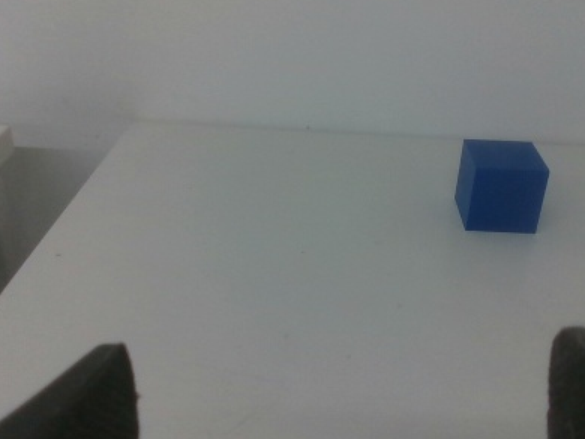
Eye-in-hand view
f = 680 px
> If the blue cube at x=501, y=176 were knocked straight sideways toward the closer of the photo's left and right edges, which edge would it head for, right or left?
[1] left
[2] right
[2]
> Hooking the blue cube at x=501, y=176 and towing it rightward across the picture would take it which way, toward the centre or away from the centre?
[1] away from the centre
[2] toward the centre
[1]
